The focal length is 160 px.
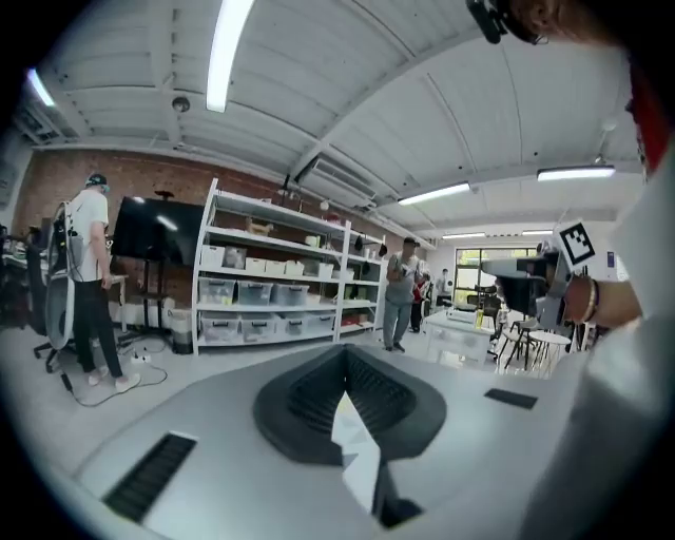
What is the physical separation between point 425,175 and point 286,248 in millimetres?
2561

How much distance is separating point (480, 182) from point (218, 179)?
390.7 centimetres

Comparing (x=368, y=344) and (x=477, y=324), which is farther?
(x=368, y=344)

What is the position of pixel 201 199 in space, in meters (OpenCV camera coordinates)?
(-2.002, -0.958, 1.706)

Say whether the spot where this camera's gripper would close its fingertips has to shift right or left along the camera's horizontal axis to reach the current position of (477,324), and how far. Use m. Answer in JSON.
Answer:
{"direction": "right", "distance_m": 1.090}

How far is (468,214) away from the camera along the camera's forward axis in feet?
10.440

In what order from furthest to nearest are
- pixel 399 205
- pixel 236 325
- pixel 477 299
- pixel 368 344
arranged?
pixel 399 205
pixel 368 344
pixel 477 299
pixel 236 325

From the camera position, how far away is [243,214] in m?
2.042

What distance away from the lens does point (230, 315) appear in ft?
5.146

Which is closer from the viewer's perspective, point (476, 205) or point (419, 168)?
point (419, 168)

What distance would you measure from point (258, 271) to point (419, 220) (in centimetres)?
424.2

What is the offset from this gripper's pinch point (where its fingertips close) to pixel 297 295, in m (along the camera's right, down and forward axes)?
(-0.609, 0.326, 1.928)

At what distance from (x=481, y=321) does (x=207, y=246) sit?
2.665m

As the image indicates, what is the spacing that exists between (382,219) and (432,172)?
1580mm

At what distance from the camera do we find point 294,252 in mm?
2571

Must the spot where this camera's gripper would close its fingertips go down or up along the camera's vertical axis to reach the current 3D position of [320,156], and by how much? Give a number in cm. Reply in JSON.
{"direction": "up", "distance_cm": 165.0}

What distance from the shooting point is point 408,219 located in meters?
4.240

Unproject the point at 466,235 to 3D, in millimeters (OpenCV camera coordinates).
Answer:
(3353, -861, 3641)

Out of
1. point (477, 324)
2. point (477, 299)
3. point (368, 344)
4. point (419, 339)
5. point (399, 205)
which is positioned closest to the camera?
point (477, 324)

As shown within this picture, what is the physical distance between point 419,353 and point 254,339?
7.907 feet

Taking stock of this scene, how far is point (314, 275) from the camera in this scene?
224.4 cm

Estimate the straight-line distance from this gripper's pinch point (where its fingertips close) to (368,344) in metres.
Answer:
2.698

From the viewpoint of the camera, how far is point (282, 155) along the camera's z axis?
2.124 meters

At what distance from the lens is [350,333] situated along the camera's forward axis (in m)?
2.857

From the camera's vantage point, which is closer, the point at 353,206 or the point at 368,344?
the point at 368,344

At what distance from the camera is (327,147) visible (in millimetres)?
1716

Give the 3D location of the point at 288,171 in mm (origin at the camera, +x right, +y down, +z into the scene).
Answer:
(-977, -1713, 2493)
